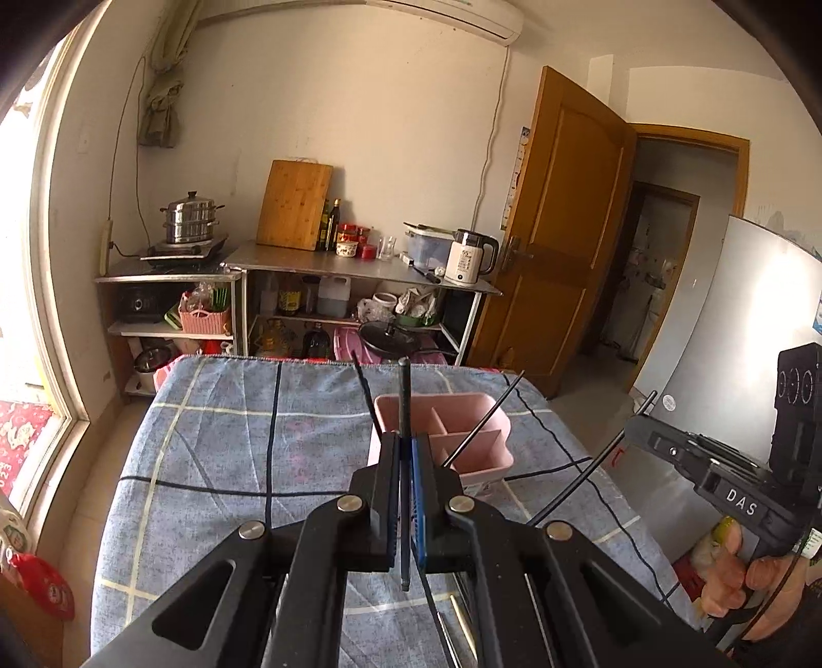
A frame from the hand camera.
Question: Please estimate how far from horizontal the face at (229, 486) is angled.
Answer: approximately 0°

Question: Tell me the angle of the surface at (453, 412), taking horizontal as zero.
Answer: approximately 76°

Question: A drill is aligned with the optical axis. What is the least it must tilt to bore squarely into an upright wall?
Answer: approximately 25°

